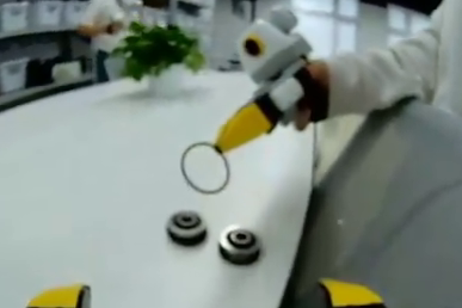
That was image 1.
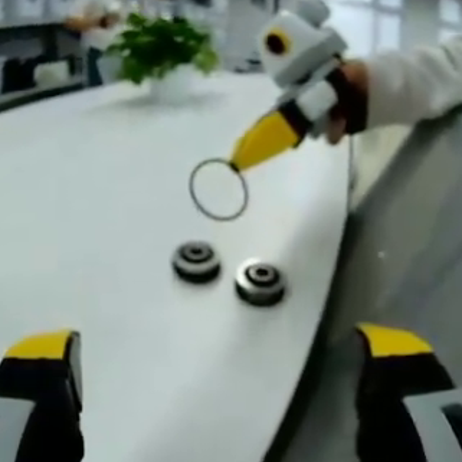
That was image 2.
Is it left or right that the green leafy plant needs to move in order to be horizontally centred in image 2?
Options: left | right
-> right
